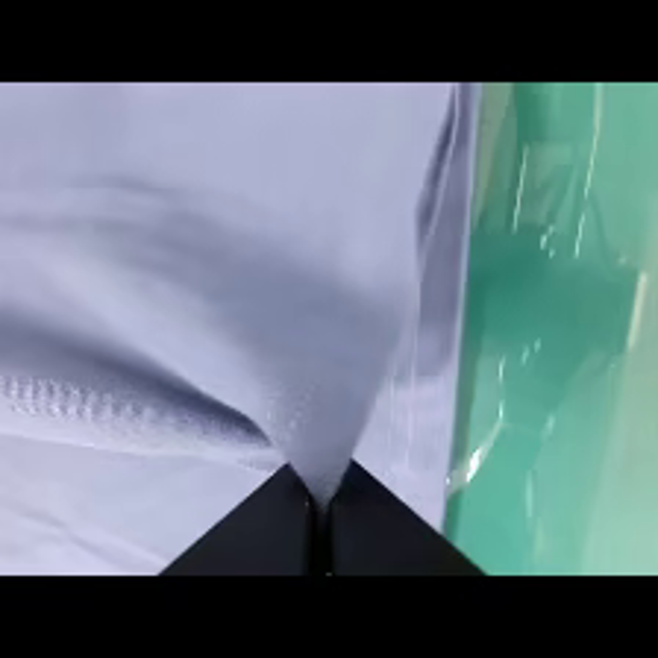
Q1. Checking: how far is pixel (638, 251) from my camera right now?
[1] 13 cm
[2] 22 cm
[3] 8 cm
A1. [2] 22 cm

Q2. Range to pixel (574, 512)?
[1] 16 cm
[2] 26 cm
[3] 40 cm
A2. [2] 26 cm

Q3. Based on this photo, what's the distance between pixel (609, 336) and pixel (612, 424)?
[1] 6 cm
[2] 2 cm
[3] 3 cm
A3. [3] 3 cm

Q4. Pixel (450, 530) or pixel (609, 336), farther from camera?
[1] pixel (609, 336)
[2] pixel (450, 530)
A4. [2] pixel (450, 530)

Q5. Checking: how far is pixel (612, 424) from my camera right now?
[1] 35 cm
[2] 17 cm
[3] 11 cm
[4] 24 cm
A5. [4] 24 cm

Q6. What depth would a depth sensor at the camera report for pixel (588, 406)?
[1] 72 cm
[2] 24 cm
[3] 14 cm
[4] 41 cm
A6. [2] 24 cm

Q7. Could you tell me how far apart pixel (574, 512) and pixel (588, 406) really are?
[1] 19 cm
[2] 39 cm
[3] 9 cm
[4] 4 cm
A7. [4] 4 cm

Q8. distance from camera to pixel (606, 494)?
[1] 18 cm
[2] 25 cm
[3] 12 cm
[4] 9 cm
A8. [2] 25 cm

